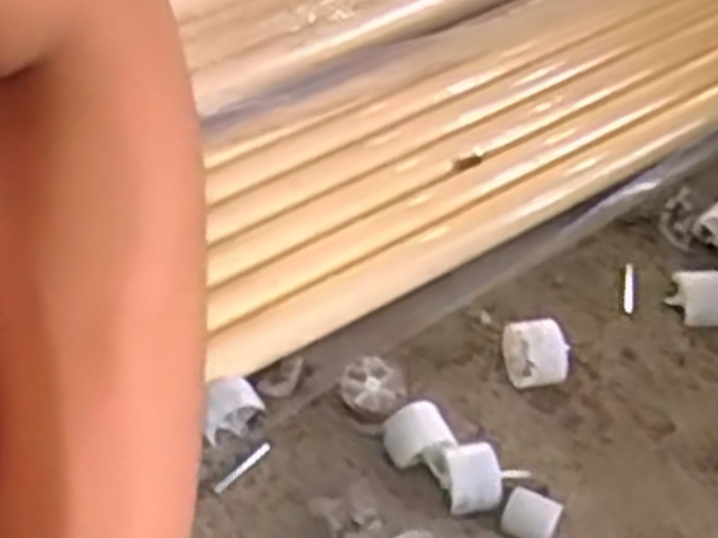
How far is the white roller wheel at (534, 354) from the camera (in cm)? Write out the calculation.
Edges: (534, 319), (534, 387)
Physical size ≈ 3.8 cm
Size in pixels = 387 − 319 = 68 px
Focal length ≈ 1140 px
Depth = focal length × physical size / size in pixels = 1140 × 3.8 / 68 = 63.7 cm
